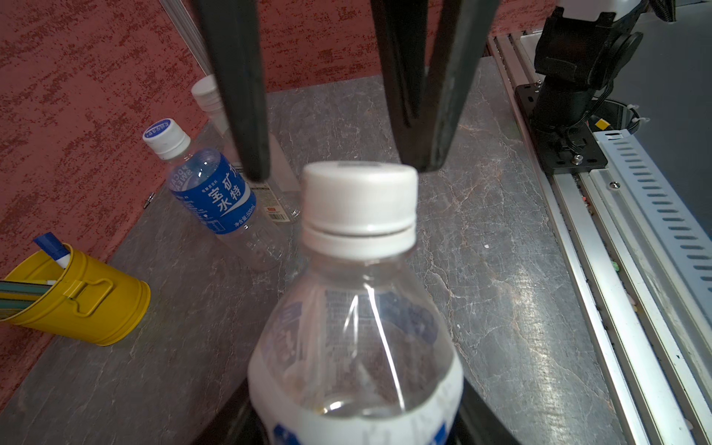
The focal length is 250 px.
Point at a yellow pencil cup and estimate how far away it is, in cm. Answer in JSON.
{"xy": [92, 308], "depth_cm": 31.1}
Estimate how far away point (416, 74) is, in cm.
8.0
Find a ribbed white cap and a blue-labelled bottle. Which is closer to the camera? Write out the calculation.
Ribbed white cap: pixel (359, 197), depth ≈ 5.1 cm
Blue-labelled bottle: pixel (204, 181), depth ≈ 24.4 cm
Compare the depths: 5.1 < 24.4
Answer: ribbed white cap
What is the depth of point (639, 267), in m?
0.26
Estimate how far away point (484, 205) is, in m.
0.35
